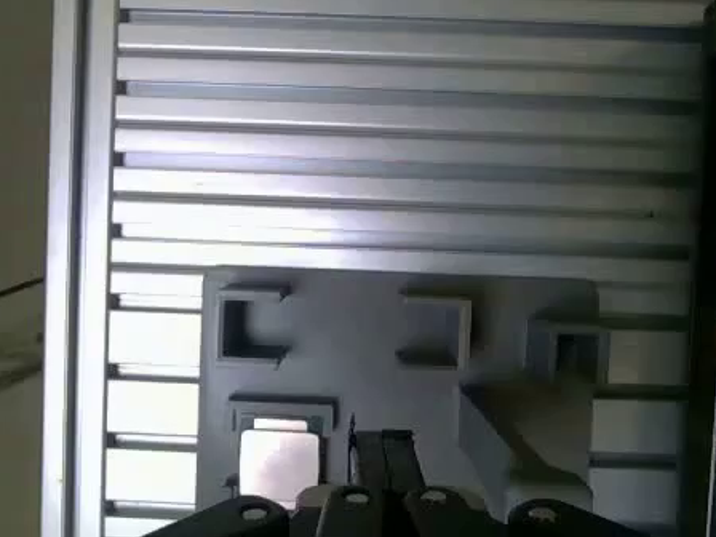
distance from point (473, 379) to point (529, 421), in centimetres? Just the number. 3.9
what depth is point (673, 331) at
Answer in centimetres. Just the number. 35.8
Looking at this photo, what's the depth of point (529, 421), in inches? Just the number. 13.9
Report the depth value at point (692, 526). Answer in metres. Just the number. 0.346
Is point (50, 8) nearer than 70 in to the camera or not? Yes.
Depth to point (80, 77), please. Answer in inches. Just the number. 13.6
